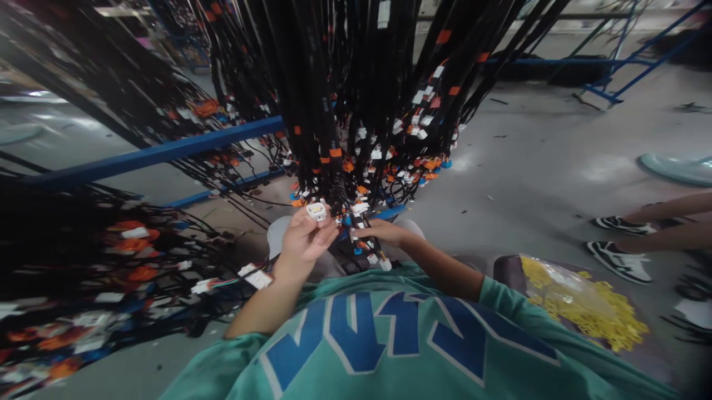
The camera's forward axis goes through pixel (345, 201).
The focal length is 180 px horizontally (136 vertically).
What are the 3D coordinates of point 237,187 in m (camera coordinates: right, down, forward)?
(-0.636, -0.112, 1.042)

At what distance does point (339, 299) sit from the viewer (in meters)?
0.194

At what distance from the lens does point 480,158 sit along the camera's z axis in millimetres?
1417

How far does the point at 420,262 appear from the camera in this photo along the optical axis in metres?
0.312

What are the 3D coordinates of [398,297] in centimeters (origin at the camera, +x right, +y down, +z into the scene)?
(5.9, 14.0, 19.6)

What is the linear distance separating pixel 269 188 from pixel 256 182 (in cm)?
17.7

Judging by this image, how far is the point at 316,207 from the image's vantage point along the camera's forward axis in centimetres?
19.9

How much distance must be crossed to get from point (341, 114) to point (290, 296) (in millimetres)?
443

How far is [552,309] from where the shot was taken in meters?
0.436

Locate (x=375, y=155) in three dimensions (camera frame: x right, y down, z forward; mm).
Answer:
(75, -152, 430)

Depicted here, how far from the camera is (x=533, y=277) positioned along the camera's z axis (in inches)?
18.76

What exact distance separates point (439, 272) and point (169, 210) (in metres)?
0.806

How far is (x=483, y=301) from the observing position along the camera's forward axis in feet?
0.805

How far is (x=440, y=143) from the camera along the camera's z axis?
0.513 meters

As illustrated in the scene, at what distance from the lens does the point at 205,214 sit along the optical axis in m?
1.069
